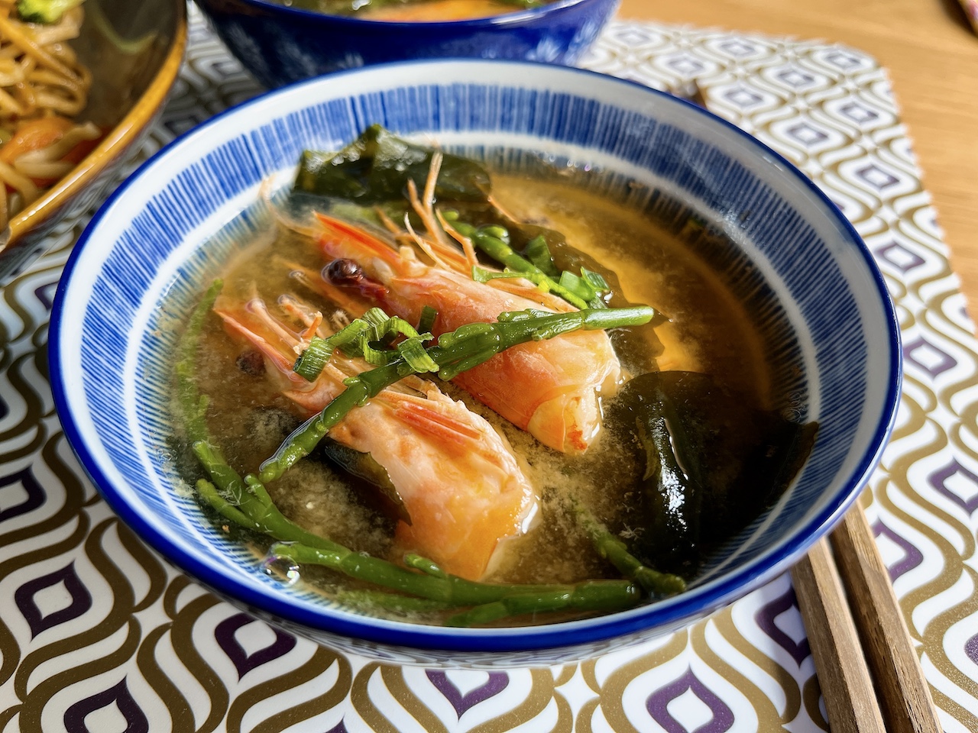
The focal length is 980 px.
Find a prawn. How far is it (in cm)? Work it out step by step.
Location: (408, 445)
Endpoints: (220, 298), (516, 536)
Size in the image = sqrt((516 - 220)^2 + (536 - 298)^2) = 380 px
True size: about 6.6 cm
Distance = focal length * true size / size in the image = 980 * 6.6 / 380 = 17.0 cm
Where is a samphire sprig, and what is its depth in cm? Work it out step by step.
Location: (364, 386)
Endpoints: (188, 429), (642, 589)
Size in the image = sqrt((642 - 188)^2 + (589 - 429)^2) = 481 px
True size: about 8.1 cm
Distance = focal length * true size / size in the image = 980 * 8.1 / 481 = 16.5 cm
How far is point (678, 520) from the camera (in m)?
0.169
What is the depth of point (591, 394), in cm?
18.5
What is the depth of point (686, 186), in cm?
22.2
